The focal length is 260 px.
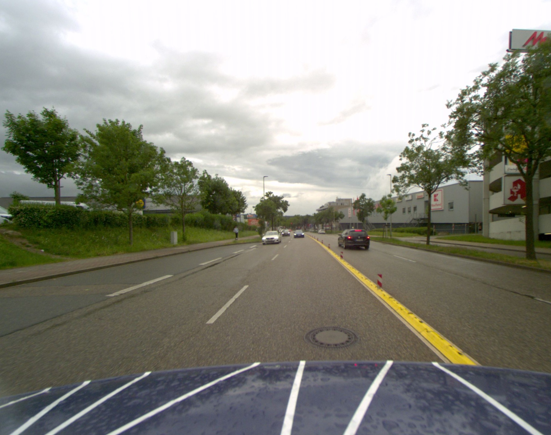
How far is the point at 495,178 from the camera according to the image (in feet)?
81.2

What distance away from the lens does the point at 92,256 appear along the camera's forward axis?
15.7 metres

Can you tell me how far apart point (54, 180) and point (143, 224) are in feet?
27.2

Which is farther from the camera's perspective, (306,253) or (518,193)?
(518,193)

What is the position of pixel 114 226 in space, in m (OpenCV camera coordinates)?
(-13.41, 0.81, 23.57)

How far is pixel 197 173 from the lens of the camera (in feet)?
96.8

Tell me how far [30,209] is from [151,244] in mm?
8381

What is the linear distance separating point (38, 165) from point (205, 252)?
1242 centimetres

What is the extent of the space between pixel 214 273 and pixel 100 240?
549 inches

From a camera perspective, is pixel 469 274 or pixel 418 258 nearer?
pixel 469 274

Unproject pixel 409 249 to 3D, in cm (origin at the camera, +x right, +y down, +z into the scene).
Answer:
(1002, 237, 1795)

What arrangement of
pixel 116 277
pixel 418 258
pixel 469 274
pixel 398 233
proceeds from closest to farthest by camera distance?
pixel 469 274, pixel 116 277, pixel 418 258, pixel 398 233

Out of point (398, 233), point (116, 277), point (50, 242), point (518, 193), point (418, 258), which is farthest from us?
point (398, 233)

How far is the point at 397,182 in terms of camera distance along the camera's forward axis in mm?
18748

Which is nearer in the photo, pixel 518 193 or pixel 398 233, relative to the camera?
pixel 518 193

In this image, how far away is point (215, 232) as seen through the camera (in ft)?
142

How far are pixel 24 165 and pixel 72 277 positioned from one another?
13.4 m

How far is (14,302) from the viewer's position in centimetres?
716

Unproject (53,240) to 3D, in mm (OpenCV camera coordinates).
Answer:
(-13022, 1404, 16943)

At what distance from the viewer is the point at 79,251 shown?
16140 millimetres

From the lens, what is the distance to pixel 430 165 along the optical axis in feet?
58.0

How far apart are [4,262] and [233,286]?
34.1 ft

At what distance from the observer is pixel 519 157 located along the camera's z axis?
9.97 metres
